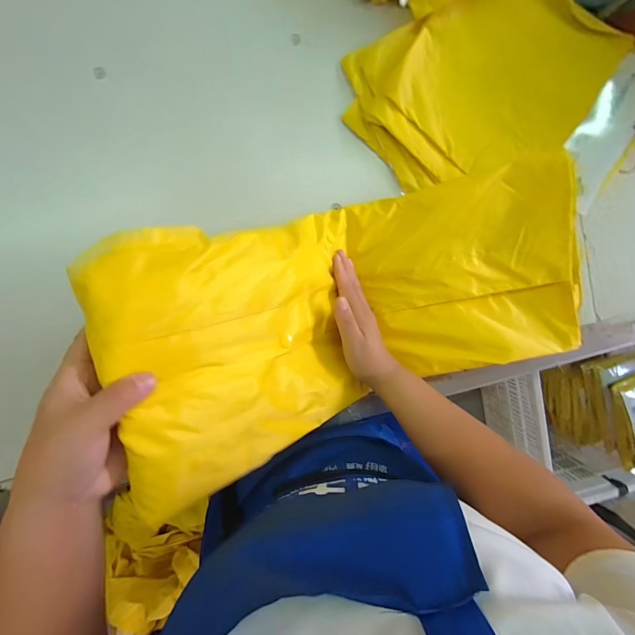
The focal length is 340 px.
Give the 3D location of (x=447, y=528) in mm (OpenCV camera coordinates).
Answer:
(74, 121, 191)

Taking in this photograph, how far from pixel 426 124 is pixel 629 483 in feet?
4.841

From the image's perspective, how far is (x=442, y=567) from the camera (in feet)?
0.568

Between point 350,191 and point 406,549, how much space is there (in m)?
0.424

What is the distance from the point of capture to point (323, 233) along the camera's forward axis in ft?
1.334

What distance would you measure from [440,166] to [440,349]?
0.245 metres

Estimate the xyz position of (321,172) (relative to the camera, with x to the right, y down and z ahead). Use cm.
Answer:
(0.6, -20.7, 48.4)

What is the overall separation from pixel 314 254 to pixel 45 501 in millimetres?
297

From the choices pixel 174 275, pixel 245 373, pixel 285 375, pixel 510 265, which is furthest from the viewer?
pixel 510 265

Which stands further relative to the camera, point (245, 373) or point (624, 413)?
point (624, 413)

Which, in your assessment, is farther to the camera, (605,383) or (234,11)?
(605,383)

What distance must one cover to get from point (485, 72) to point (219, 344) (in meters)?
0.495

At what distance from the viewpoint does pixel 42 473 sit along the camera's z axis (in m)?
0.216

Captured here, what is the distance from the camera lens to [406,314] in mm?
440

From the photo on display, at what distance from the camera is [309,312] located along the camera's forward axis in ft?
1.203

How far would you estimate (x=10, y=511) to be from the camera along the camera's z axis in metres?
0.215

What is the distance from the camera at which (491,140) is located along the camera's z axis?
0.459 meters

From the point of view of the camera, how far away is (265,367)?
0.316 meters

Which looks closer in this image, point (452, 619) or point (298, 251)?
point (452, 619)

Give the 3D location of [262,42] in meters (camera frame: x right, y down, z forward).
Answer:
(-0.072, -0.360, 0.442)

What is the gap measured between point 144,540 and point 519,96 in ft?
3.949

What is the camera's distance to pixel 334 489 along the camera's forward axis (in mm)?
280

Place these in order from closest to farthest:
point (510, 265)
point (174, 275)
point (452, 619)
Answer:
1. point (452, 619)
2. point (174, 275)
3. point (510, 265)
